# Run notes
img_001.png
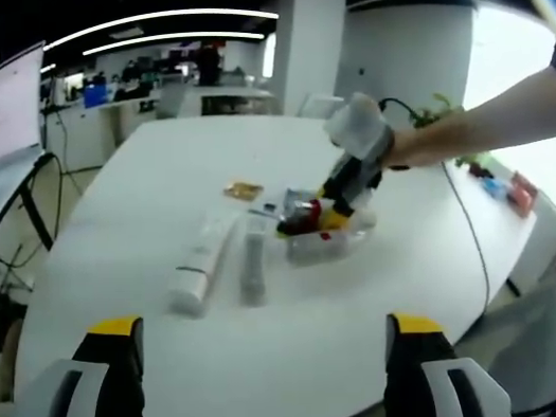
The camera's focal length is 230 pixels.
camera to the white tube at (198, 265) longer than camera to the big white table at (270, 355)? Yes.
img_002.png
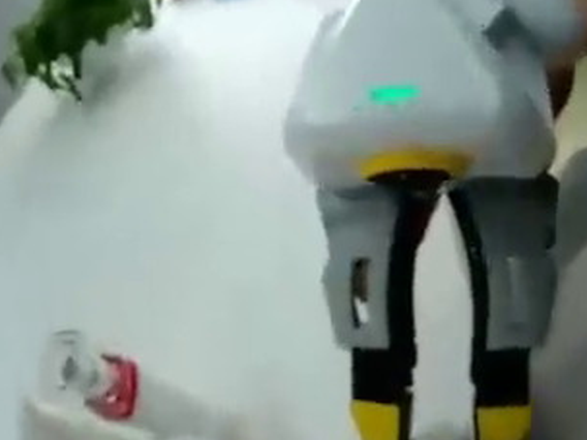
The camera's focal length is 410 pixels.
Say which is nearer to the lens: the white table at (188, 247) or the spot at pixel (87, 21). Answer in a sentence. The white table at (188, 247) is closer.
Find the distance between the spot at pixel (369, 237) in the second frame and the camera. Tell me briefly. Approximately 6.0 inches.
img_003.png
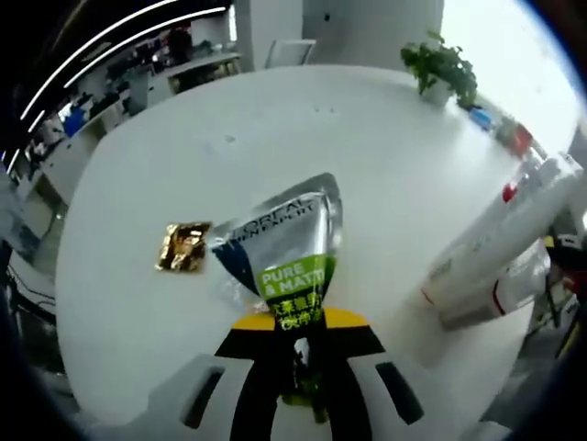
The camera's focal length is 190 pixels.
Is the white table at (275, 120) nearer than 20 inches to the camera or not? Yes.
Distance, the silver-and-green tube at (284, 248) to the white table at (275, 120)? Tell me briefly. Best guess: 13.3 inches.
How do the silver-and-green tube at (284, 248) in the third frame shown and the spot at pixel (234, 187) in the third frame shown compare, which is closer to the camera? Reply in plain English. Closer: the silver-and-green tube at (284, 248) in the third frame shown
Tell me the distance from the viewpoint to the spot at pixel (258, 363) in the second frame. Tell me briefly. 13.3 inches, roughly.
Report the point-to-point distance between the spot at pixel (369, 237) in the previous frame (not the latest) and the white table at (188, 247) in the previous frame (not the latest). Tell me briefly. Looks like 12.9 inches.
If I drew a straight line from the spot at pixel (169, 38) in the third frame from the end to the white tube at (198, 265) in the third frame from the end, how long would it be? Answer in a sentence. The distance is about 221.5 inches.
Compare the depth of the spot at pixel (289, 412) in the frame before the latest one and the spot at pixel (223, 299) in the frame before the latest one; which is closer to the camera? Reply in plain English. Going with the spot at pixel (289, 412) in the frame before the latest one.
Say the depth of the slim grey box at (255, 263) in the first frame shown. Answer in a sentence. Its depth is about 10.4 inches.
